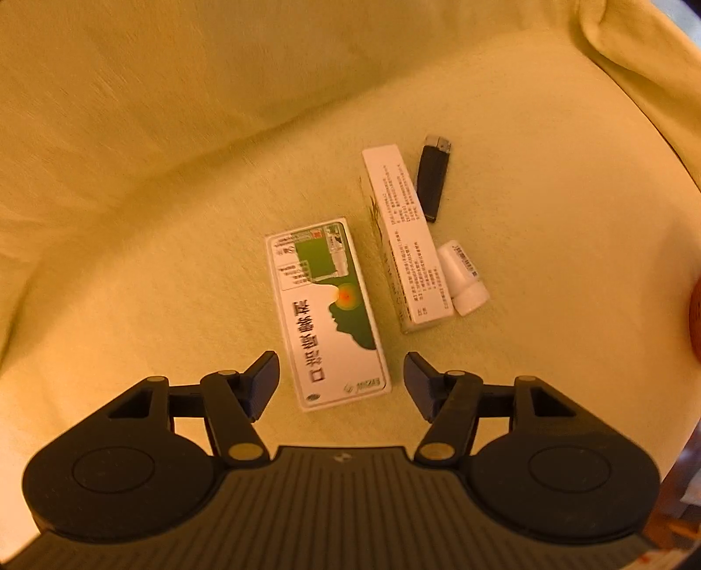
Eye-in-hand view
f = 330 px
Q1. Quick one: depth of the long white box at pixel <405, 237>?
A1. approx. 18.9 cm

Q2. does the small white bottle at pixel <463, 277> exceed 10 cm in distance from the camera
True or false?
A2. true

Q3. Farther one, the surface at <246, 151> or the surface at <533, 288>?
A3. the surface at <246, 151>

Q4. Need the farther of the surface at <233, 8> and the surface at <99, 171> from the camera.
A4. the surface at <99, 171>

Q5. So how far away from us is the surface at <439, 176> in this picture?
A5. approx. 24.3 cm

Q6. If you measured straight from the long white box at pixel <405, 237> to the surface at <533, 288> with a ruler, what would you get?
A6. approx. 11.6 cm

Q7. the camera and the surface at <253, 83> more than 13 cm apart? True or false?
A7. true

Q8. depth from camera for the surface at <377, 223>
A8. approx. 20.8 cm

